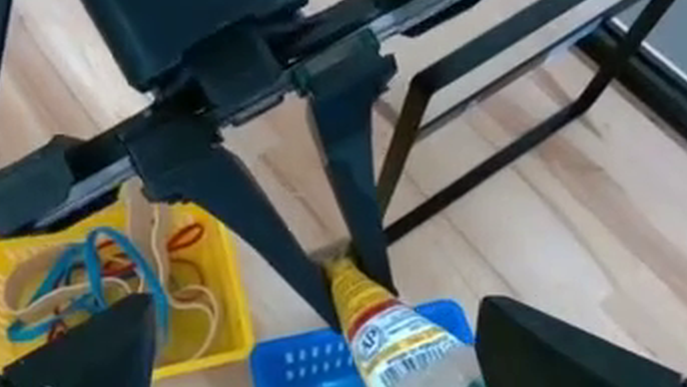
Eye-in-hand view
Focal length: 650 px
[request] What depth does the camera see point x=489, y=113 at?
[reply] Looks like 480 mm.
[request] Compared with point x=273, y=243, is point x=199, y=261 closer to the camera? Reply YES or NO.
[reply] NO
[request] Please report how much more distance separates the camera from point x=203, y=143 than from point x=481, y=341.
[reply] Roughly 86 mm farther from the camera.
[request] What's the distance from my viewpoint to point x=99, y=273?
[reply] Depth: 359 mm.
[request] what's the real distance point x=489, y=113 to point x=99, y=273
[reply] Somewhere around 290 mm.
